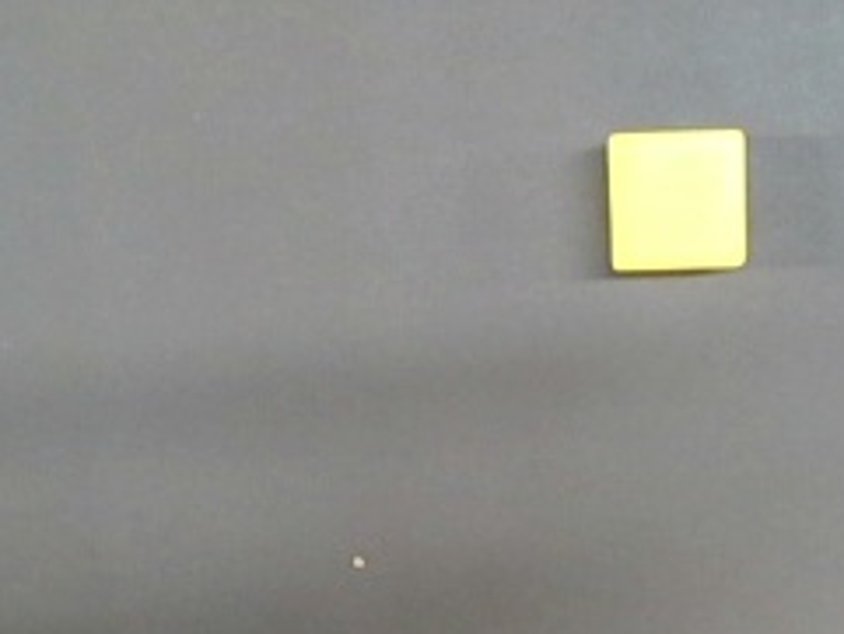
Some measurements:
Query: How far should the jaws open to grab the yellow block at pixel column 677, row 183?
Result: Maybe 4.8 cm.
